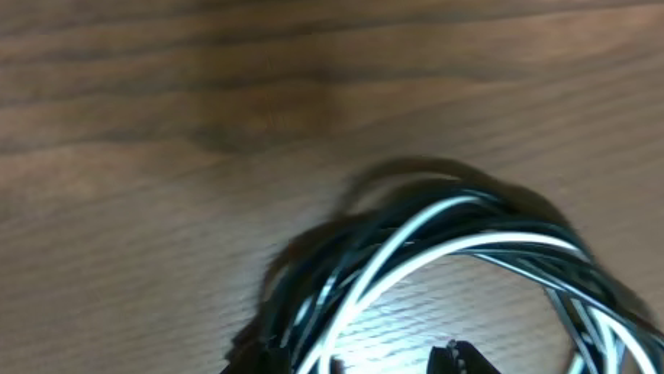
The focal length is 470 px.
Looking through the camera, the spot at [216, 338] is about 17cm away.
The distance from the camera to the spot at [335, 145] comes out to 16cm.
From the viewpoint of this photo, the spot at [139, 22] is 15cm away.
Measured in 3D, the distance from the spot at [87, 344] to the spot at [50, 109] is 8cm.
